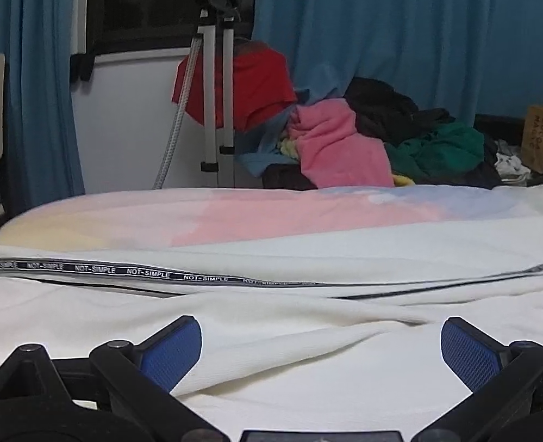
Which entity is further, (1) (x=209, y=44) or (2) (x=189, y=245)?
(1) (x=209, y=44)

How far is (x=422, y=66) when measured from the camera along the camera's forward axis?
5.175ft

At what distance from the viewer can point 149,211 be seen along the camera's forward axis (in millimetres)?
562

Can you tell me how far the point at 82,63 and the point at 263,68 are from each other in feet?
2.798

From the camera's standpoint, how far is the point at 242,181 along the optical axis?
5.042ft

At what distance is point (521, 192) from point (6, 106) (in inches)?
61.07

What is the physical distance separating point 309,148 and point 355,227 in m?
0.841

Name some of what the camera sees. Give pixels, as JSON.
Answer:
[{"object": "tripod", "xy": [216, 63]}]

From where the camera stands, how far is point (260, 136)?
1.487m

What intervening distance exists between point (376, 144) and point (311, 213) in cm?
83.0

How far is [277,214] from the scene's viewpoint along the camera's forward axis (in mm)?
583

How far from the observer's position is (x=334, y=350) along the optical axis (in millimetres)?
312

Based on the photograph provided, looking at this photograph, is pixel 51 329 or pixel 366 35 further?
pixel 366 35

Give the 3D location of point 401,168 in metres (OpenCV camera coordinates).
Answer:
(0.411, -0.168, 1.240)

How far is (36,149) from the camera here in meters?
1.559

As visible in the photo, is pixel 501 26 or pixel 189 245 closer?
pixel 189 245

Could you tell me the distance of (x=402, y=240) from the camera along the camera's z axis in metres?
0.500

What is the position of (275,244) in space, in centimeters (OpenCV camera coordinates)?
(0.4, 2.7, 47.3)
